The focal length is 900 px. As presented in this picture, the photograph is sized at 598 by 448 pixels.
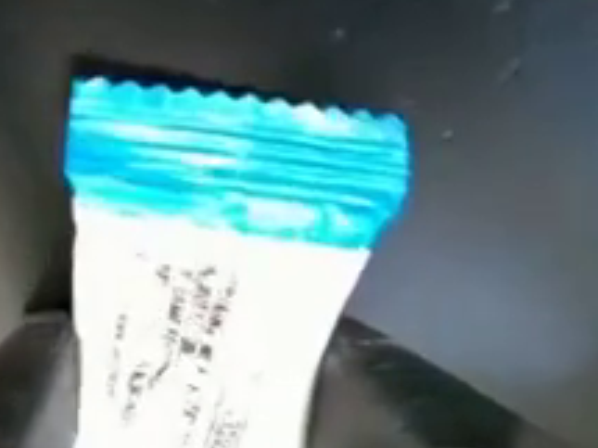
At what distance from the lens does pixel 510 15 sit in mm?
92

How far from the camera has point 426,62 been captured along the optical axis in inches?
3.67

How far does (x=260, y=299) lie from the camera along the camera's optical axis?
0.09 meters

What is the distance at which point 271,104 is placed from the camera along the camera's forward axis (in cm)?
8.9

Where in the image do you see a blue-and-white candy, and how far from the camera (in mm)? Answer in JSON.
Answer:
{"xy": [215, 390], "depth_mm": 97}

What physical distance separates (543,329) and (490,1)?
45 mm

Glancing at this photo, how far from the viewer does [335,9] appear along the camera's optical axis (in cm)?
8.8

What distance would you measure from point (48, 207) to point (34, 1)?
0.02 meters

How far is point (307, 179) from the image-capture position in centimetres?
8.8

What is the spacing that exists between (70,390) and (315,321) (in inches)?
1.08

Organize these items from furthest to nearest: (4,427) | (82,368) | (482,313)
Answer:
(482,313)
(82,368)
(4,427)

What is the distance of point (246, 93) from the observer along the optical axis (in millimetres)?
90

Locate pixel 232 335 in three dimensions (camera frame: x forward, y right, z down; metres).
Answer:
(0.094, -0.007, 0.011)

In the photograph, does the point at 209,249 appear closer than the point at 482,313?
Yes

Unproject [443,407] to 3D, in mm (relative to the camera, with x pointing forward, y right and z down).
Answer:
(81, 12, 15)

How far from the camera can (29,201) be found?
9.5 centimetres

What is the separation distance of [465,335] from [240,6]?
5.3 centimetres

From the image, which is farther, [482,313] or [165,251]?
[482,313]
